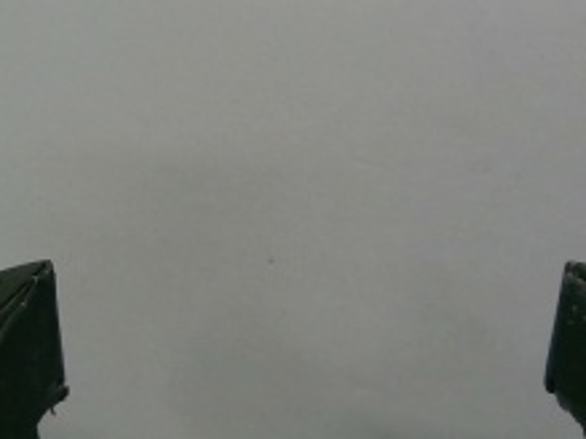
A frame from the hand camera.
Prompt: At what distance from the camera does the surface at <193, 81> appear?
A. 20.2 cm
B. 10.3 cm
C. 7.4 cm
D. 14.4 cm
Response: A

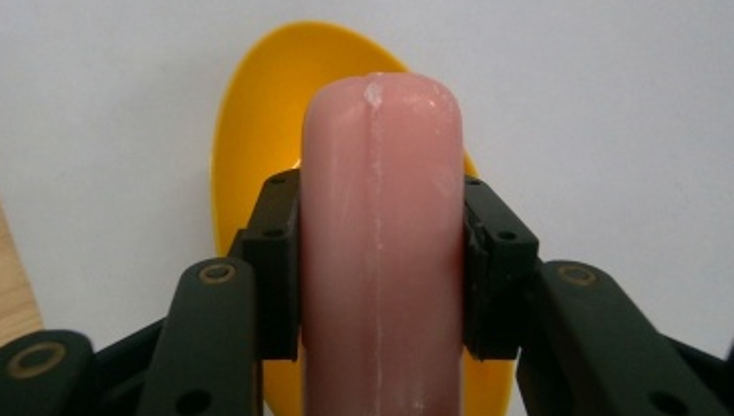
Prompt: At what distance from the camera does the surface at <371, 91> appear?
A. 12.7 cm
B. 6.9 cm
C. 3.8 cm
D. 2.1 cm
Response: B

